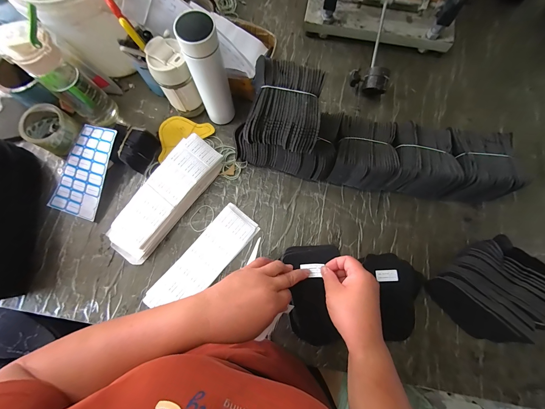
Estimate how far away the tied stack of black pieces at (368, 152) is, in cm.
51.3
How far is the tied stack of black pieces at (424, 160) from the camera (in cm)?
51.1
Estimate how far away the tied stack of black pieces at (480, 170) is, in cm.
49.6
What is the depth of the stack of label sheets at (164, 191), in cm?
51.1
